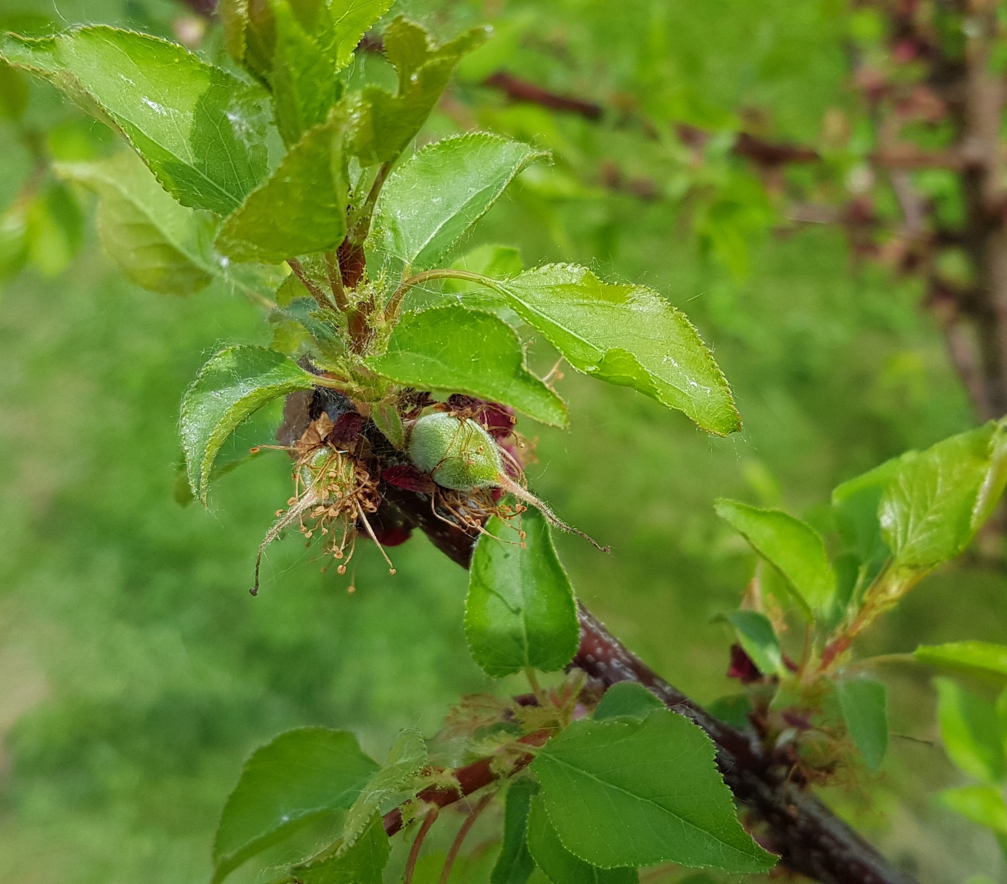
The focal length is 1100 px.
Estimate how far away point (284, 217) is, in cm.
9.0
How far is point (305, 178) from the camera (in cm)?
8.7
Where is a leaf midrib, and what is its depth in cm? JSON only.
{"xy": [643, 799], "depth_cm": 11.4}
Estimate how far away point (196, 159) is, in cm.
10.2
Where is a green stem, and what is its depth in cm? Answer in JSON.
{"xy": [427, 277], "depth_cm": 11.0}
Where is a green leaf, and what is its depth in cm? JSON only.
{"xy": [624, 339], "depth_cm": 10.2}
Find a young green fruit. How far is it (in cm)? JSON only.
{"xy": [467, 462], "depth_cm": 11.6}
